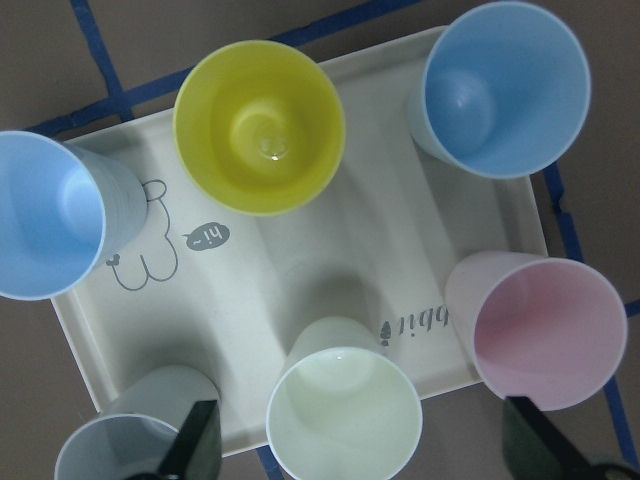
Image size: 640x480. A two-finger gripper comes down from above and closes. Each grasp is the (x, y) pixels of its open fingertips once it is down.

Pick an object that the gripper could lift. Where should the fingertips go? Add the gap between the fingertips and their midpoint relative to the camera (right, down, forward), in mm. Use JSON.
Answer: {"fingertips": [[296, 42], [297, 226]], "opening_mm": 90, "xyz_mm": [-13, -52, 232]}

